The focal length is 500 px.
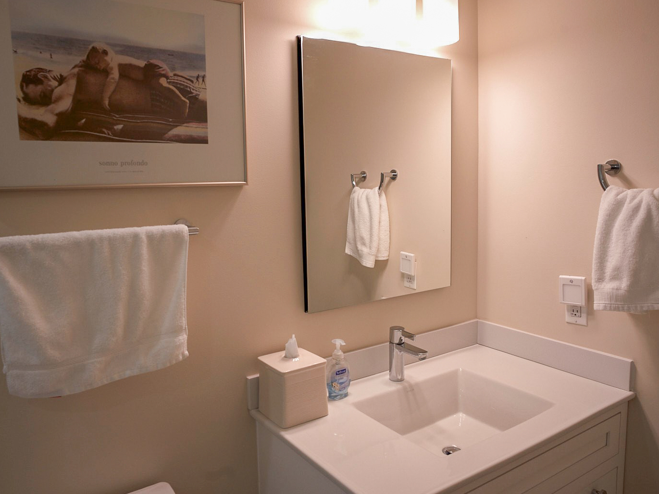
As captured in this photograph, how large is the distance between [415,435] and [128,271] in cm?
99

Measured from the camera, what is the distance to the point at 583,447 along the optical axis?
4.55ft

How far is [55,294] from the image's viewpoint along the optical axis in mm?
1019

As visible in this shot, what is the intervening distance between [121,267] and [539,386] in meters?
1.26

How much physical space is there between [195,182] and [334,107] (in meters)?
0.49

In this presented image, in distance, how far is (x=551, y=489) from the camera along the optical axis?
1.31 metres

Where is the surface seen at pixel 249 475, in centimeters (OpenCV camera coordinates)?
(-23, 65, 144)

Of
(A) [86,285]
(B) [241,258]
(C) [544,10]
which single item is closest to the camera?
(A) [86,285]

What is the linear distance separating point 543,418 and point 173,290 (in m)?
1.01

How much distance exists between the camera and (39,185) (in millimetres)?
1071

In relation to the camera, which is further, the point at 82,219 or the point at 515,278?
the point at 515,278

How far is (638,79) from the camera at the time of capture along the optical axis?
1421 mm

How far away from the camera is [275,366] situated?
4.31 feet

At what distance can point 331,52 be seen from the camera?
1.47 m

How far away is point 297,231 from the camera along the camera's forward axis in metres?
1.48

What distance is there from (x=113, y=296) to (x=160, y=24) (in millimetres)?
650

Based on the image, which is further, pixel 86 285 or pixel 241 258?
pixel 241 258

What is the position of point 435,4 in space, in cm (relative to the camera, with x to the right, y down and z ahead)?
(34, -77, 159)

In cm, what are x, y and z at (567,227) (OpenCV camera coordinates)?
(77, -6, 164)

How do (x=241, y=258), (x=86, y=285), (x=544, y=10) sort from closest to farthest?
1. (x=86, y=285)
2. (x=241, y=258)
3. (x=544, y=10)

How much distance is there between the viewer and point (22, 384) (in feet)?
3.22

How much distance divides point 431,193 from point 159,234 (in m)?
0.99

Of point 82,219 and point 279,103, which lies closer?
point 82,219
